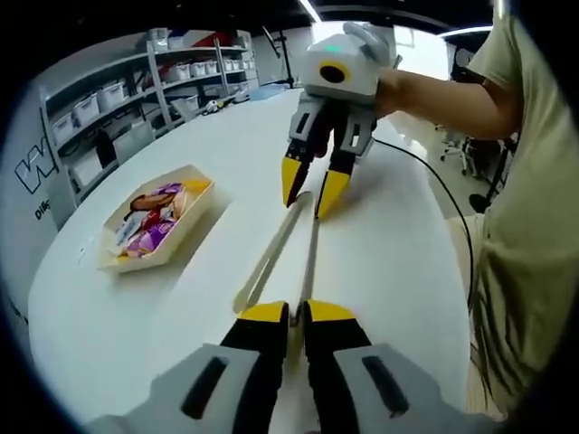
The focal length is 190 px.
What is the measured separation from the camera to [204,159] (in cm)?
37.7

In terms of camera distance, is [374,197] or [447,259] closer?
[447,259]

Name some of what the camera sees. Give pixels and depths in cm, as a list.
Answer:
- round white table [389, 262]: 14.3 cm

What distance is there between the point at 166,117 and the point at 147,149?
158.4 centimetres

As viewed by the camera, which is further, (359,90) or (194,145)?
(194,145)

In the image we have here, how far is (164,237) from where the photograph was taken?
0.167 meters

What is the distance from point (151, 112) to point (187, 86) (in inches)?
32.34

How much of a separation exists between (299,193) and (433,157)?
2493 mm

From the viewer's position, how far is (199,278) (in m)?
0.155

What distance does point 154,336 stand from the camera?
10.8 cm

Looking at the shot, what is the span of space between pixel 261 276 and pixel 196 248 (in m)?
0.086

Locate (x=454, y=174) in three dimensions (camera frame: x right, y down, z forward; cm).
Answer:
(184.1, -48.9, 156.5)

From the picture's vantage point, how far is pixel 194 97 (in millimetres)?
2208

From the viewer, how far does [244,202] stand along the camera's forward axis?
23.2 cm

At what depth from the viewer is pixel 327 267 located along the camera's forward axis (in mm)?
151

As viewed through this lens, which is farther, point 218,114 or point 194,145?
point 218,114

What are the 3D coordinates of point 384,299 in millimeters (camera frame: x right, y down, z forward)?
(68, 61, 120)

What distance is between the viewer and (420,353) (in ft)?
0.270
